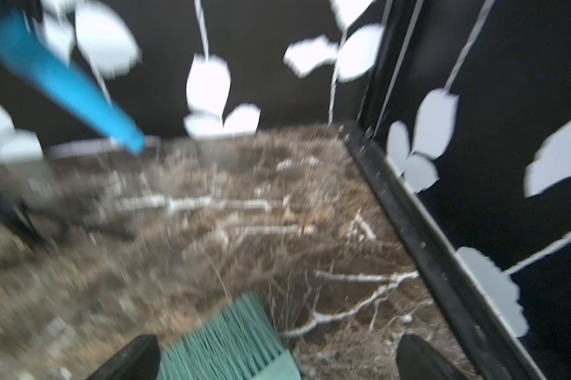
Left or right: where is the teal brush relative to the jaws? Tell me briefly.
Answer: The answer is left.
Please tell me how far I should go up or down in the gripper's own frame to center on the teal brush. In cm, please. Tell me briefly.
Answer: Roughly 13.3 cm down.
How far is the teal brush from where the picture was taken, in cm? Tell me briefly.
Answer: Roughly 21.6 cm.
